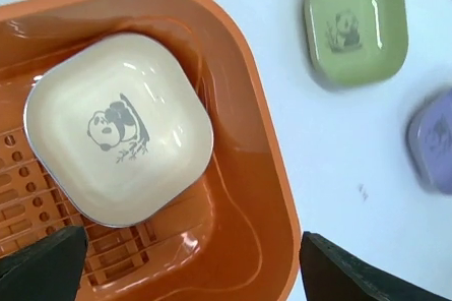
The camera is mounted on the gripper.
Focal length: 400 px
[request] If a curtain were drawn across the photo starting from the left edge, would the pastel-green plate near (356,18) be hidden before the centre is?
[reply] no
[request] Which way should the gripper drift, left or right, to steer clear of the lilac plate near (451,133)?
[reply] left
